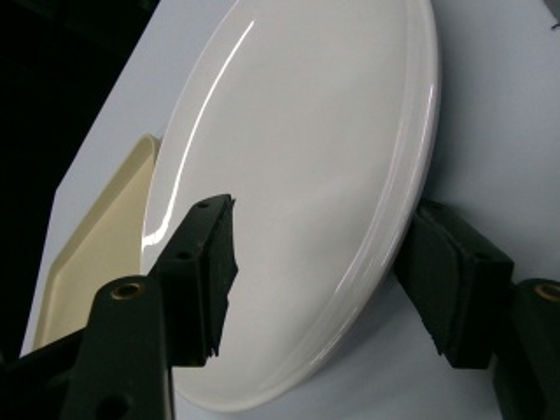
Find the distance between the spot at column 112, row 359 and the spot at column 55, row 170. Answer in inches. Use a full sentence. The segment joining the spot at column 112, row 359 and the spot at column 55, row 170 has a length of 57.7 inches.
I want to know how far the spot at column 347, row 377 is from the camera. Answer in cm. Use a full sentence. The spot at column 347, row 377 lies at roughly 11.6 centimeters from the camera.
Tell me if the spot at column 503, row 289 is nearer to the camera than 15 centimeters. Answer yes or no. Yes.
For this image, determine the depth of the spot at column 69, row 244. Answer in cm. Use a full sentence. In this image, the depth of the spot at column 69, row 244 is roughly 47.7 centimeters.
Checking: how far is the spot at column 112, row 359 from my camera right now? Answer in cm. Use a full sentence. Relative to the camera, the spot at column 112, row 359 sits at a depth of 5.5 centimeters.
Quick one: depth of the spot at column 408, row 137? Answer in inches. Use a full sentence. Along the camera's viewing axis, the spot at column 408, row 137 is 3.4 inches out.
